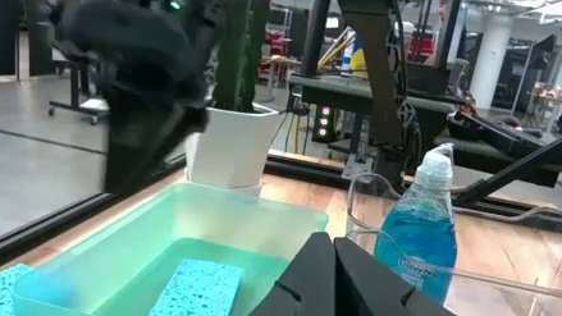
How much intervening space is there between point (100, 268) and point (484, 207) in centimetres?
63.9

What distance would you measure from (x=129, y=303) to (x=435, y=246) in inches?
11.21

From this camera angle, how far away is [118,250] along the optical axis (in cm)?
38.5

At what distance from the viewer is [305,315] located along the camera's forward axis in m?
0.063

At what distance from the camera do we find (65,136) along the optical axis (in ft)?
10.943

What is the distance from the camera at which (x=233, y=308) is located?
38.8 cm

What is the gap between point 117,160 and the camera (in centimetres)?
28.2

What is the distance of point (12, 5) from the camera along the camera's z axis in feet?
13.602

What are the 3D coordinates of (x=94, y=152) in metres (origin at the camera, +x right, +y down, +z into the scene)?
(-1.348, -0.033, 3.057)

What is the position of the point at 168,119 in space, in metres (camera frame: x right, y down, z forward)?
(-0.075, -0.025, 0.284)

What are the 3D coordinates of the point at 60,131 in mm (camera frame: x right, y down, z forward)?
(-1768, -212, 3416)

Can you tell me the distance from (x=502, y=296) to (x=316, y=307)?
1.283 feet

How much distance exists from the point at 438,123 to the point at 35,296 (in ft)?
3.049

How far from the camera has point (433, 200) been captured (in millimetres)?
360

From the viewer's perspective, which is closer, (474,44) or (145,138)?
(145,138)

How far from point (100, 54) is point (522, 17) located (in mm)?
4825

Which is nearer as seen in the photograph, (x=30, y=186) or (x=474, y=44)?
(x=30, y=186)

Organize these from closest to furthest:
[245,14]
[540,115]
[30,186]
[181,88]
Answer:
1. [181,88]
2. [245,14]
3. [30,186]
4. [540,115]

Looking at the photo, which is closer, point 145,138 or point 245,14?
point 145,138

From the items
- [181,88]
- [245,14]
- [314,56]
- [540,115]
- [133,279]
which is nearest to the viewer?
[181,88]

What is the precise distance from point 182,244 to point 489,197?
0.568 m

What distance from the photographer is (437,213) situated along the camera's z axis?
1.184ft

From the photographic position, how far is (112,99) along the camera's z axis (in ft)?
0.890
